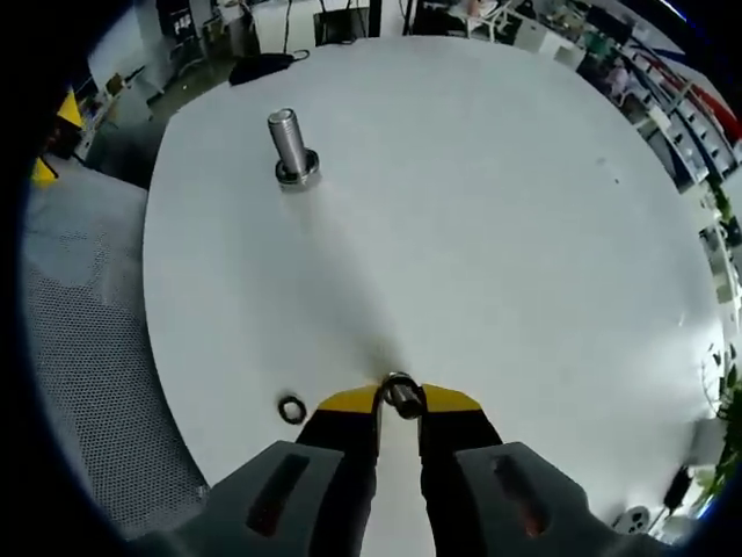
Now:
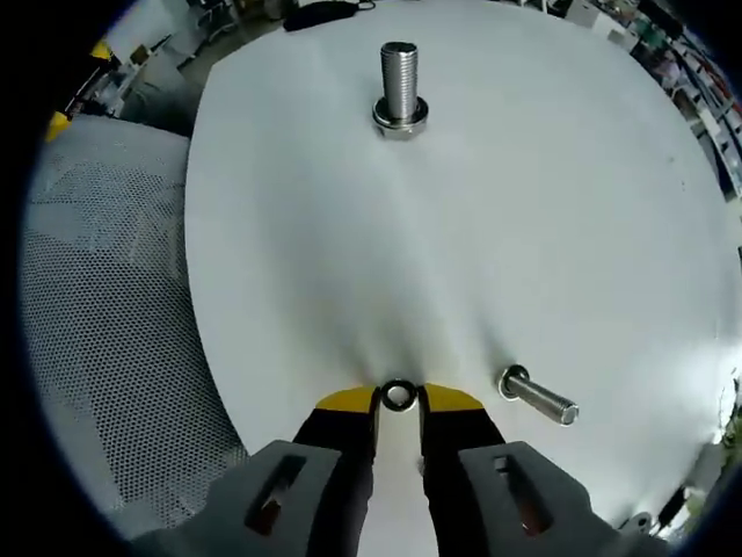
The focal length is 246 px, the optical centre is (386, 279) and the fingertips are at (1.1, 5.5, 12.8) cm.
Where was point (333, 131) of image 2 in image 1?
[250, 187]
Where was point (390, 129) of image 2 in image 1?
[289, 184]
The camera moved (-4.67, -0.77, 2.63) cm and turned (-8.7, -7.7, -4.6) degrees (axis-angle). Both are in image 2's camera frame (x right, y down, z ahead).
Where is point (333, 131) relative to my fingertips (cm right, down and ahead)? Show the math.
Same point in image 1: (250, 187)
Lens distortion: too large to triangulate
Depth by eye ≈ 14.9 cm
Right of the camera ≈ -3.8 cm
Down from the camera ≈ -10.5 cm
Offset = (right, down, depth) - fingertips = (-3.8, -10.5, 14.9) - (1.1, 5.5, 12.8) = (-4.9, -16.0, 2.1) cm
Between the fingers? no
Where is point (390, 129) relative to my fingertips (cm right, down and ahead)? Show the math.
Same point in image 1: (289, 184)
Lens distortion: too large to triangulate
Depth by eye ≈ 13.6 cm
Right of the camera ≈ 0.2 cm
Down from the camera ≈ -9.6 cm
Offset = (right, down, depth) - fingertips = (0.2, -9.6, 13.6) - (1.1, 5.5, 12.8) = (-0.9, -15.1, 0.8) cm
Between the fingers? no
